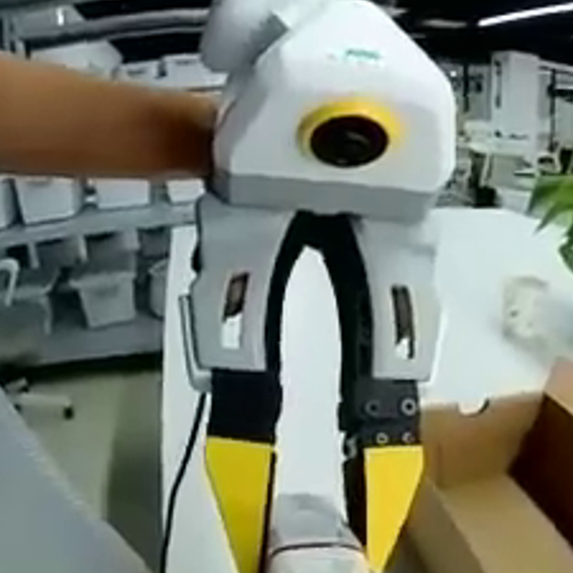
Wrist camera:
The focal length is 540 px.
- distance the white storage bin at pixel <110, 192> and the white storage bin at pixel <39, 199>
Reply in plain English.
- Estimated: 32.0 cm.
